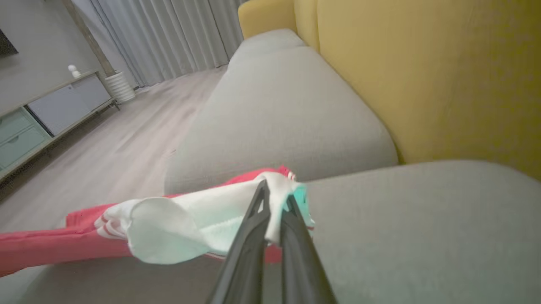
<question>How far does the camera sit from the low cabinet seen at x=50, y=110, in millimetres?</question>
<answer>1772mm</answer>
<question>the surface at x=414, y=96 vs the surface at x=468, y=205, which is further away</question>
<answer>The surface at x=414, y=96</answer>
<question>Which is the far one, the surface at x=59, y=214 or the surface at x=88, y=121?</question>
<answer>The surface at x=88, y=121</answer>
<question>Who is nearer to the camera, the surface at x=116, y=46 or the surface at x=349, y=104?</question>
<answer>The surface at x=349, y=104</answer>
<question>Could you estimate how far the surface at x=491, y=72 is from the camera, in millimetres?</question>
<answer>285mm</answer>
<question>How far are the low cabinet seen at x=50, y=110 and the surface at x=468, y=205 from each other, in millimetres?</question>
<answer>2745mm</answer>
<question>Based on this photo, what's the distance between the surface at x=491, y=72 and the surface at x=88, y=121, in millimetres?</question>
<answer>3448mm</answer>
